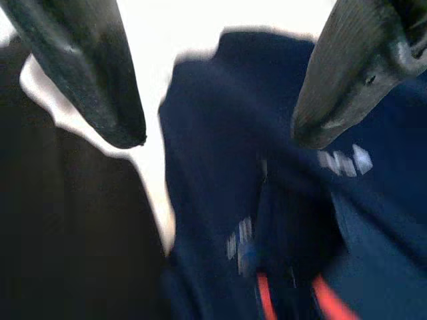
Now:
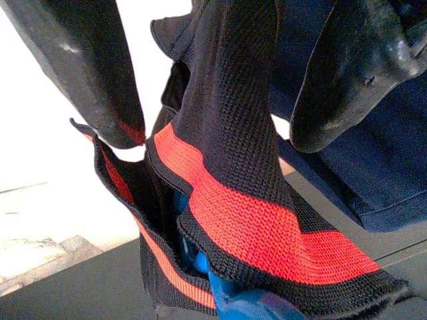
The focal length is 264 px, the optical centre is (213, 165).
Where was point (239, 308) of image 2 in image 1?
out of view
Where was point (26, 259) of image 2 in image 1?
out of view
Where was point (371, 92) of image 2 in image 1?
on the gripper
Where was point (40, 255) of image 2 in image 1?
out of view
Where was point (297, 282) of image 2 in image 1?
out of view
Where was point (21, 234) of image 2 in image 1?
out of view
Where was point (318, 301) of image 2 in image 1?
out of view
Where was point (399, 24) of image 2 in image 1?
on the gripper
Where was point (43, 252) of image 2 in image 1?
out of view
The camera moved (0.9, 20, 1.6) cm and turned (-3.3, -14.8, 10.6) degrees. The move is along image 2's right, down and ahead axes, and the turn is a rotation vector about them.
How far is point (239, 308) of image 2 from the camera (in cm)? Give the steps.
In image 1: out of view, so can't triangulate
Depth by eye ~ 5.6 cm
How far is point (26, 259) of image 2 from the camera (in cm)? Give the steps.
In image 1: out of view, so can't triangulate
Depth by eye ~ 101.0 cm
